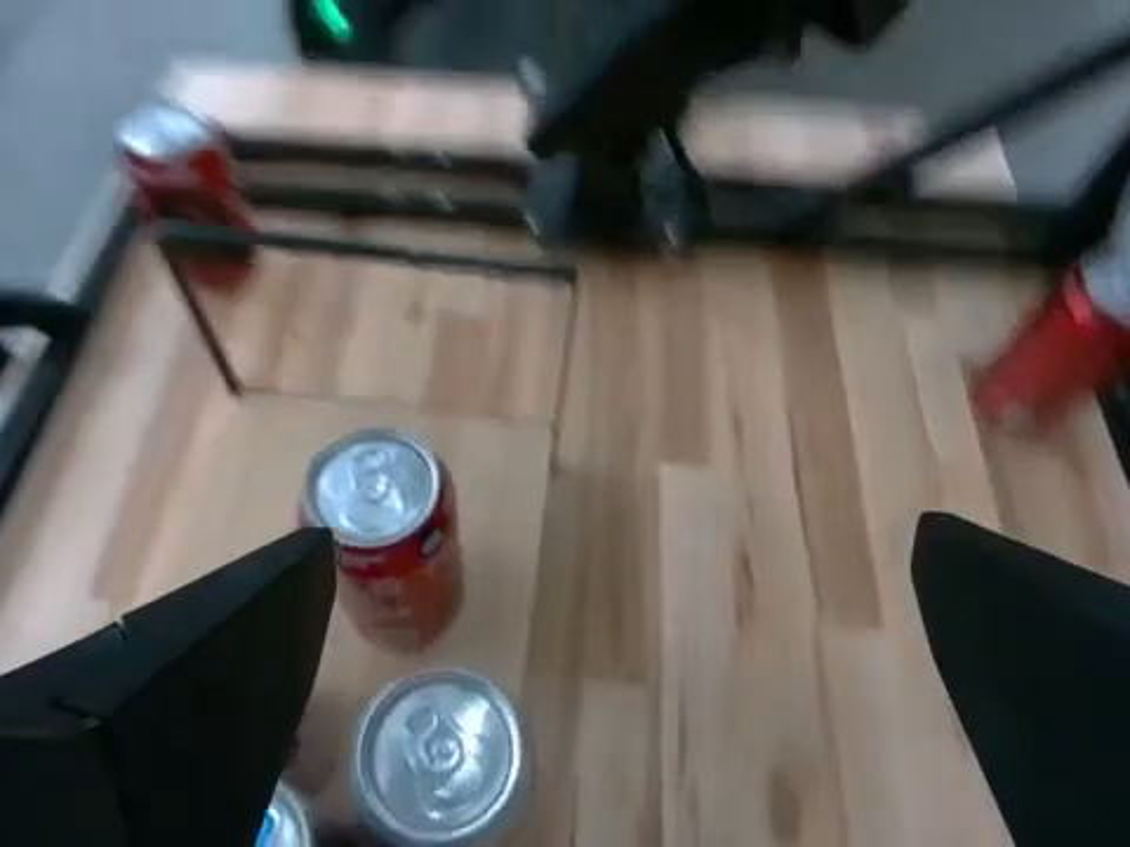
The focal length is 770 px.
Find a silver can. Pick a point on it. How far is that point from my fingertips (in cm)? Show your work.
Where the fingertips would meet: pixel (602, 563), depth: about 11.0 cm
Silver can: pixel (441, 772), depth: about 24.1 cm
Forward = object depth - fingertip depth = 24.1 - 11.0 = 13.1 cm
Right of the fingertips: about -3.9 cm
Down from the fingertips: about 9.0 cm
Distance = sqrt(forward^2 + right^2 + down^2) = sqrt(13.1^2 + (-3.9)^2 + 9.0^2) = 16.4 cm
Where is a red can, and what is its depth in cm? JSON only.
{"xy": [377, 492], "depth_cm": 30.1}
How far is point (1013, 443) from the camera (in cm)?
52.3
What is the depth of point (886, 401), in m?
0.539
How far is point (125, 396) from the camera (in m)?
0.519
